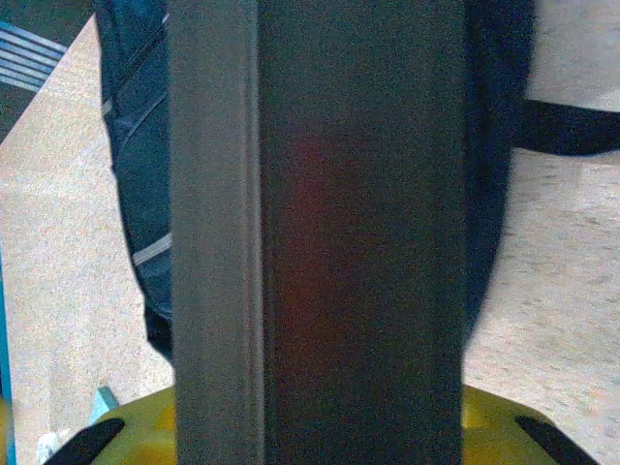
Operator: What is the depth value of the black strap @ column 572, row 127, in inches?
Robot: 7.1 inches
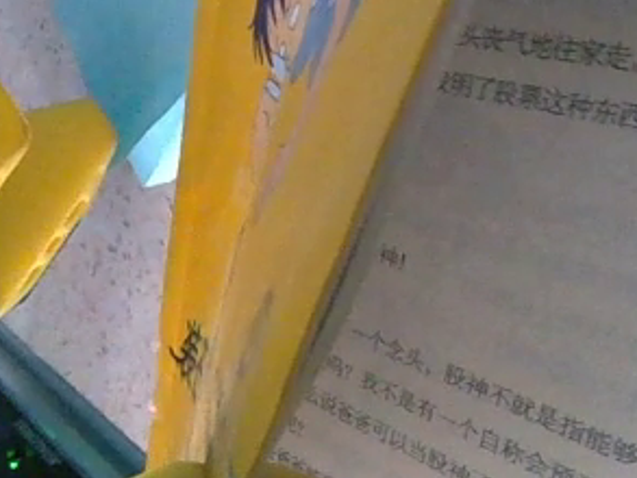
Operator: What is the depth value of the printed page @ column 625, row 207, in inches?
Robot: 6.4 inches
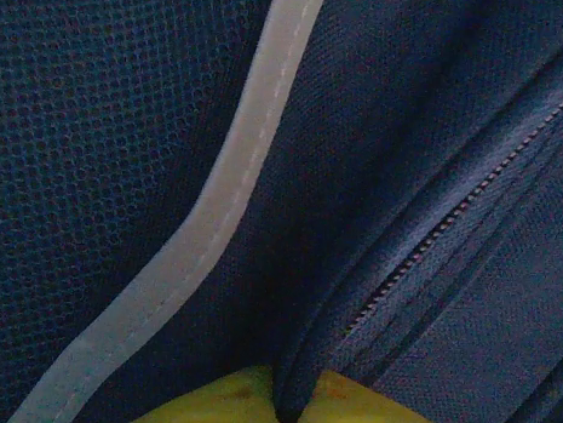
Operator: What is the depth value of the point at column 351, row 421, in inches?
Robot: 2.8 inches
